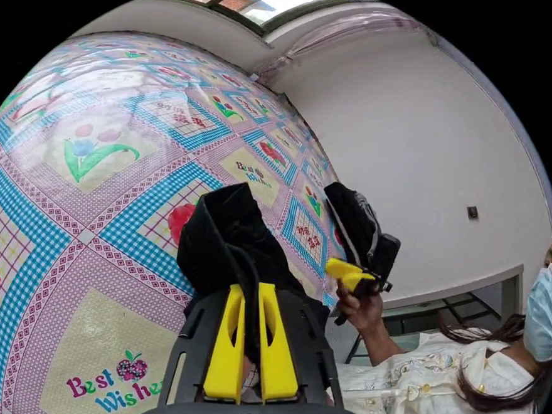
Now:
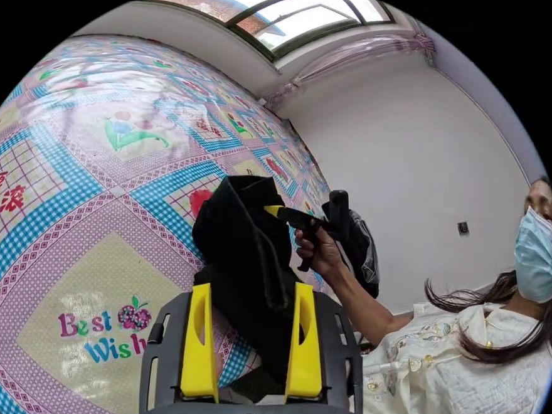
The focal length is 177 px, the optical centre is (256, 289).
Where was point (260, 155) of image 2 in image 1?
[252, 140]
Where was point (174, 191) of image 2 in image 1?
[148, 216]
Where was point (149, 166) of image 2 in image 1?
[117, 191]
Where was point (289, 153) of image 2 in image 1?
[286, 131]
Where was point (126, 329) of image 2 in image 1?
[127, 380]
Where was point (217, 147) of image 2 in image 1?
[200, 142]
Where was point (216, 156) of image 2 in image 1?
[199, 154]
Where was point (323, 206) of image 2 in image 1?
[326, 188]
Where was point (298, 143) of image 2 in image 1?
[296, 118]
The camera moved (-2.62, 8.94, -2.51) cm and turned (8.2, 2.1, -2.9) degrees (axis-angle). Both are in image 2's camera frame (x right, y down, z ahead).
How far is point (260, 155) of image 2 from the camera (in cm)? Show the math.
Match in image 1: (252, 140)
Lens distortion: too large to triangulate
Depth ≈ 63.3 cm
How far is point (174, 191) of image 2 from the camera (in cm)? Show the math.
Match in image 1: (148, 216)
Lens distortion: too large to triangulate
Depth ≈ 27.6 cm
